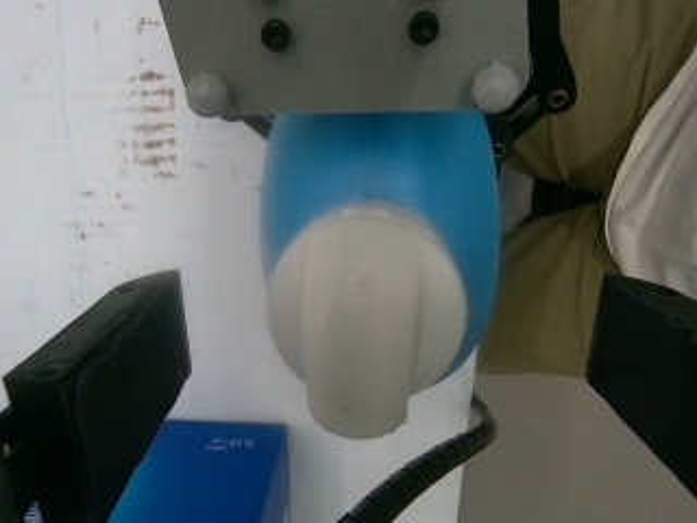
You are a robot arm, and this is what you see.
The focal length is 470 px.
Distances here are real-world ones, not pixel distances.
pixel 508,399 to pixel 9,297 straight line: 40 inches
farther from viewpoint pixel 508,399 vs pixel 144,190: pixel 508,399
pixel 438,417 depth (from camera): 14 inches
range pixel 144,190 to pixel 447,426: 11 inches
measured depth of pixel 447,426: 14 inches
